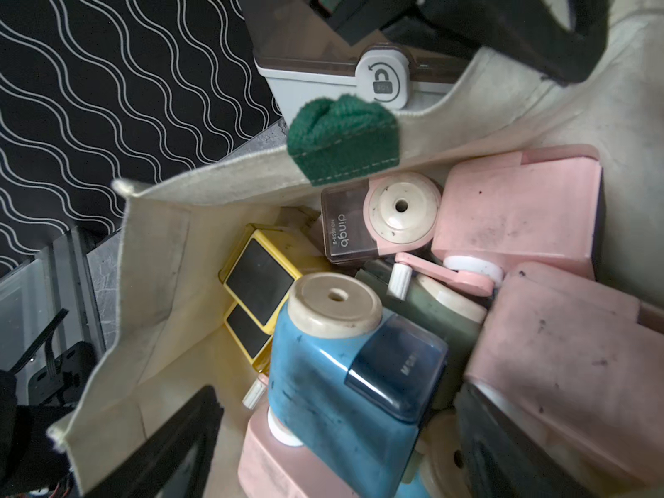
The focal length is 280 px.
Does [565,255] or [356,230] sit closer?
[565,255]

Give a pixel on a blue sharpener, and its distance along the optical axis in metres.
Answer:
(342, 378), 0.105 metres

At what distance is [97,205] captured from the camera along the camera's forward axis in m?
0.46

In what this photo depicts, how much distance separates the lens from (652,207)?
0.12 m

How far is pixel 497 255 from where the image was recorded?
0.13 m

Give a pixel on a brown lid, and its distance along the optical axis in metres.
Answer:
[324, 65], 0.276 metres

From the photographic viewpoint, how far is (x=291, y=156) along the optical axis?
0.10 metres

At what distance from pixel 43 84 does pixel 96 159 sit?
0.317 feet

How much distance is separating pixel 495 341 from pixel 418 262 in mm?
52

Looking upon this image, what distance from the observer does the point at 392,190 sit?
6.66 inches

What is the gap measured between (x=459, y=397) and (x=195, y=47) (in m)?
0.52

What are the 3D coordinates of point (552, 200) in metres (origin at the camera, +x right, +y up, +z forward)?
(0.102, 0.021, 0.124)

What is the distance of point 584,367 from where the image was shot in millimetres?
100

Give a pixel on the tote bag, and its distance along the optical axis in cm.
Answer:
[156, 266], 12.9 cm

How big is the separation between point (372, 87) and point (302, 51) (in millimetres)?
81

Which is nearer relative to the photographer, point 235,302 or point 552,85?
point 552,85

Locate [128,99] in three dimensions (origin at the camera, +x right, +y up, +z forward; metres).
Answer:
(-0.290, 0.199, 0.407)

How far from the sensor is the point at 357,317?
0.12m

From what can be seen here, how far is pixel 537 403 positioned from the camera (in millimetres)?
102

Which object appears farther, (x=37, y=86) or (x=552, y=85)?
(x=37, y=86)
